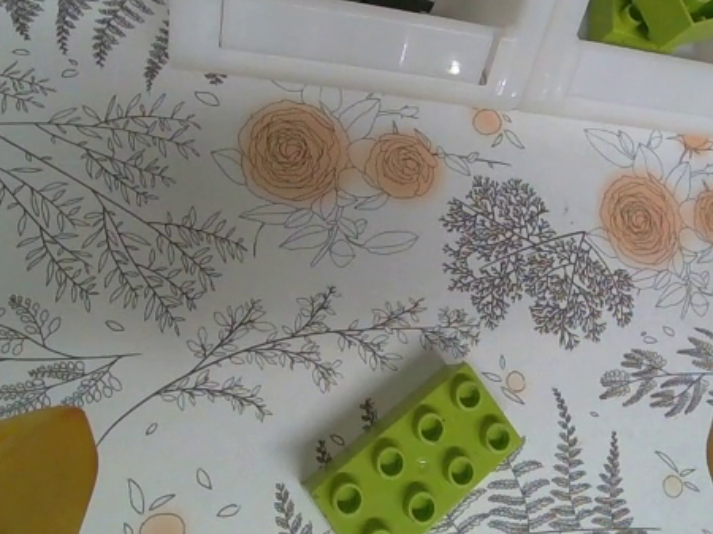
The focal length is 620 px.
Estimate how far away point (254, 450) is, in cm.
19.5
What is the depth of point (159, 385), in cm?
19.3
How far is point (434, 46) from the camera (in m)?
0.207
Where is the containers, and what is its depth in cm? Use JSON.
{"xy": [352, 29], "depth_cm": 19.9}
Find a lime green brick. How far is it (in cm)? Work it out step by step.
Pixel: (414, 465)
Opposite edges: (379, 424), (450, 510)
Apparent size = √((450 − 379)² + (510 − 424)²) = 112 px
Physical size ≈ 3.3 cm
Distance = focal length × physical size ÷ apparent size = 620 × 3.3 ÷ 112 = 18.3 cm
